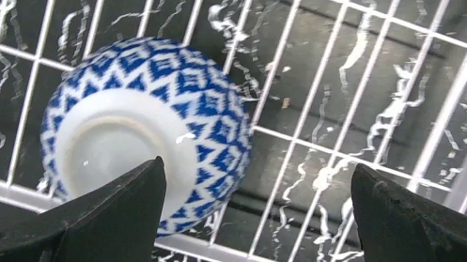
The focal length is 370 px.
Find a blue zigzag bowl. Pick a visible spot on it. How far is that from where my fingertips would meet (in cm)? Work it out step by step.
Where the fingertips would meet: at (256, 168), depth ≈ 14.9 cm
Blue zigzag bowl: at (146, 98), depth ≈ 16.8 cm
Forward = object depth - fingertip depth = 16.8 - 14.9 = 1.9 cm
Right of the fingertips ≈ -5.1 cm
Down from the fingertips ≈ -3.0 cm
Straight-line distance = √(forward² + right² + down²) = √(1.9² + (-5.1)² + (-3.0)²) = 6.2 cm
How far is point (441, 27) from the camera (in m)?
0.251
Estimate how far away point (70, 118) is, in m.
0.170
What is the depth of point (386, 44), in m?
0.254
